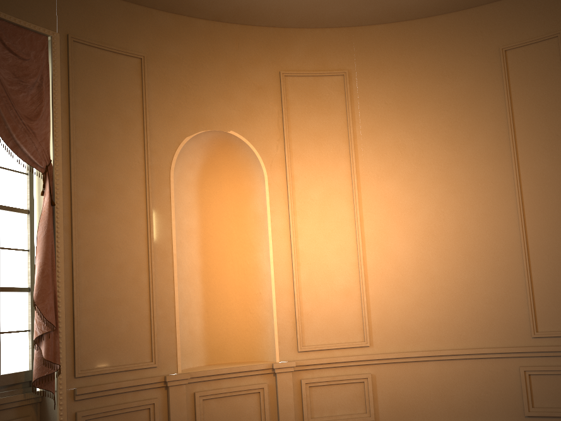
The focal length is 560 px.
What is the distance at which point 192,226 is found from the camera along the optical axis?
5657mm

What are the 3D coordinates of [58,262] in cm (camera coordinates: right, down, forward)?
(-173, 41, 445)

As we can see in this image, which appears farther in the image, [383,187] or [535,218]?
[383,187]

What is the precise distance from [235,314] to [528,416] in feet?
9.66

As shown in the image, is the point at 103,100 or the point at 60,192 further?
the point at 103,100

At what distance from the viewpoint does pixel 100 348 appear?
15.0ft

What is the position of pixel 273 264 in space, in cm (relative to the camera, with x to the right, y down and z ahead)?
(-7, 53, 542)

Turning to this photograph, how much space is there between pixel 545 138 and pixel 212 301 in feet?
11.7

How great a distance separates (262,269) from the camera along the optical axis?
18.2 ft

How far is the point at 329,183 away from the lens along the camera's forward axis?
5.65 meters

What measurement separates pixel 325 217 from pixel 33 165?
2.64 metres

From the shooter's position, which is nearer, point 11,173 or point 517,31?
point 11,173

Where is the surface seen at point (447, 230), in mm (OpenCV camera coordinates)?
(1641, 192, 5438)

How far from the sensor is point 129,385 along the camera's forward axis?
4.60 m

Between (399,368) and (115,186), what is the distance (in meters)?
3.13

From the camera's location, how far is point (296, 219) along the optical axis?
5.55 m

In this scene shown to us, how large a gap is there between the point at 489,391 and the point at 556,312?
3.15 feet

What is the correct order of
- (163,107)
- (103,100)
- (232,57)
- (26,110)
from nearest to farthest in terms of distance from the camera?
(26,110)
(103,100)
(163,107)
(232,57)

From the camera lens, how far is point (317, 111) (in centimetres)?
578

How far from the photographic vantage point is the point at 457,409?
16.9 feet

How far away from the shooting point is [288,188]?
557 cm

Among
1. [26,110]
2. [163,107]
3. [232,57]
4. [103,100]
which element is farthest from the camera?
[232,57]

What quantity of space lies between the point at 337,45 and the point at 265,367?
3345mm
